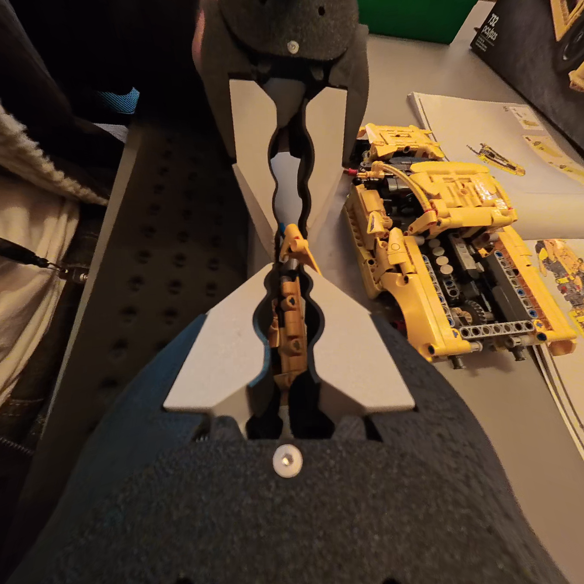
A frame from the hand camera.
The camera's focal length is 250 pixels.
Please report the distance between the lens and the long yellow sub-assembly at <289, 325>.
12.8 cm
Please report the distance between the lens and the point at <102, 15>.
19.1 cm
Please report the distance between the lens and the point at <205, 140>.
23.5 cm
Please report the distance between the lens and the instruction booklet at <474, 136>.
32.5 cm
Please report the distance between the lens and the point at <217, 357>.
7.7 cm
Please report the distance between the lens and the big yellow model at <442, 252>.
18.7 cm
